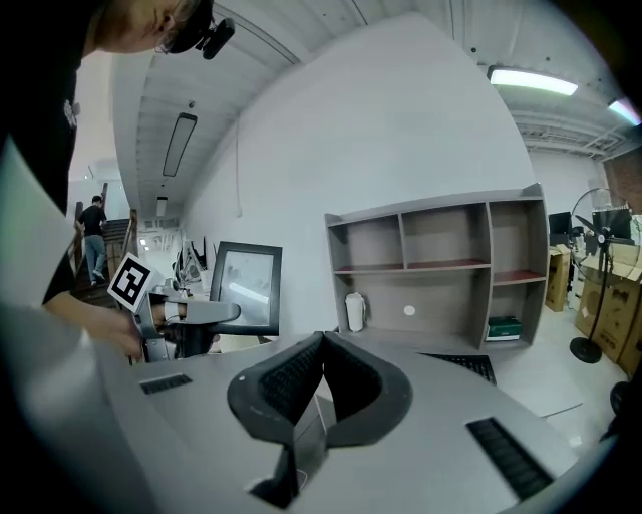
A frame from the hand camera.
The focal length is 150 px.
- Distance from point 230,232 to point 261,168 (centimetres)? A rough figure will do.
- 77 cm
- Give me the range from the camera to point 245,233. Answer in centimetres. A rough figure will do.
- 128 cm
- Does the camera see point 419,344 from a shorter distance than point 306,183?
- Yes
- distance camera point 225,224
Answer in centimetres. A rough figure will do.
- 151 cm
